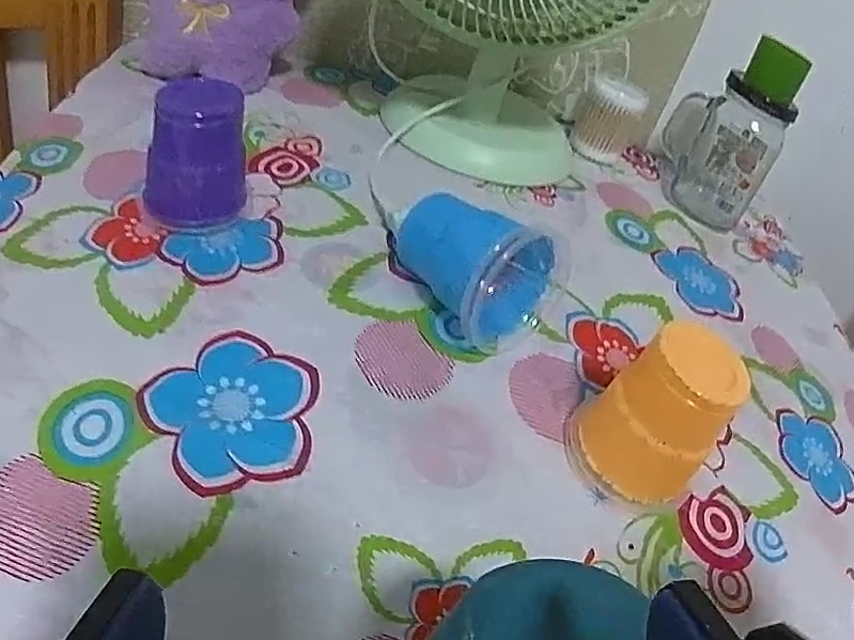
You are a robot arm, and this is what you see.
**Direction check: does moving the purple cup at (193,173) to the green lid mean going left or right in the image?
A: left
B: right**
B

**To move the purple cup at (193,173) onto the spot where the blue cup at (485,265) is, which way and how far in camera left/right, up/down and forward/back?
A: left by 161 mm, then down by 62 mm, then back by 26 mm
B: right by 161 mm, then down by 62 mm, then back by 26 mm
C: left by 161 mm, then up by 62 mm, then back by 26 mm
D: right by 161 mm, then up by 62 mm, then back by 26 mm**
B

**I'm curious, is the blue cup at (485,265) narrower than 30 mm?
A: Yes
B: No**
B

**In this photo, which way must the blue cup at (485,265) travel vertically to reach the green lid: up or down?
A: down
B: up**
B

